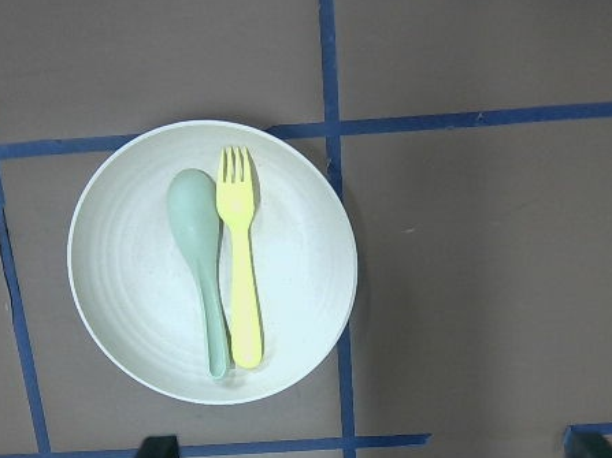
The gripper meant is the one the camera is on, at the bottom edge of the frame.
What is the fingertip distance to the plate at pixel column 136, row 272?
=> 33.9 cm
